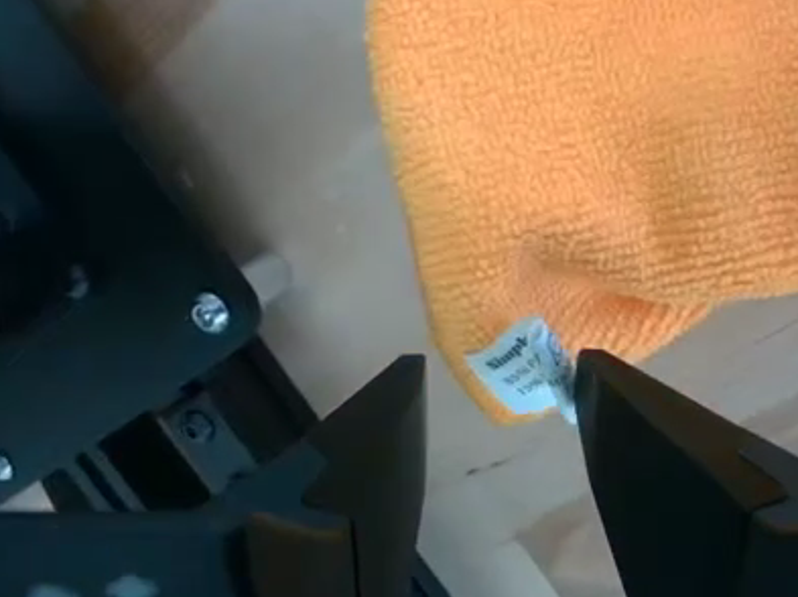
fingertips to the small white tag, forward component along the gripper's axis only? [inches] About 0.2 inches.
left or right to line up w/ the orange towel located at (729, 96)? Right.
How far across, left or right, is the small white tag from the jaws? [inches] Right by 0.2 inches.
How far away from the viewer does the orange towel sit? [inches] About 4.3 inches.
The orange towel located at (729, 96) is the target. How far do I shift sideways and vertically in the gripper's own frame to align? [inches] Right by 1.5 inches, up by 1.8 inches.
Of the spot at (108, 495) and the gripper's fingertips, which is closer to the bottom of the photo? The spot at (108, 495).
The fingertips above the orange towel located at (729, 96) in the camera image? No.
